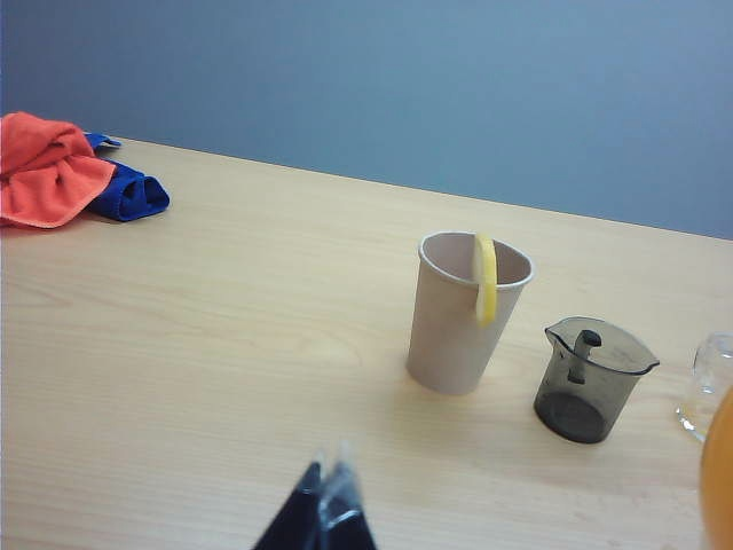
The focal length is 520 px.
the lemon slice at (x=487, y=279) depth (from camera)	27.1 cm
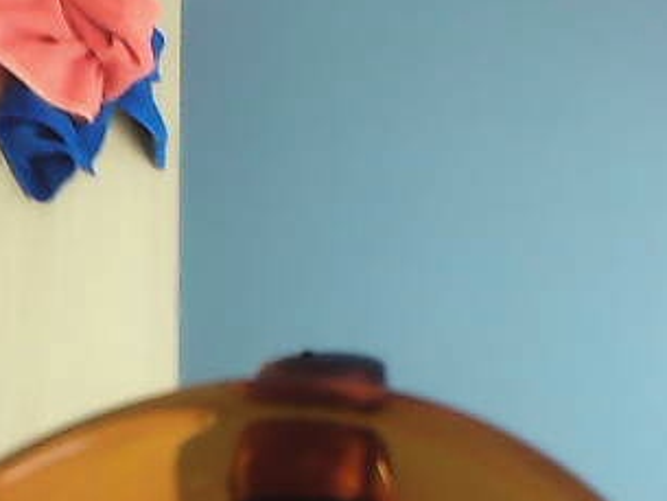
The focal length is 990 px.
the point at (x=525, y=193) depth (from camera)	204.0 cm
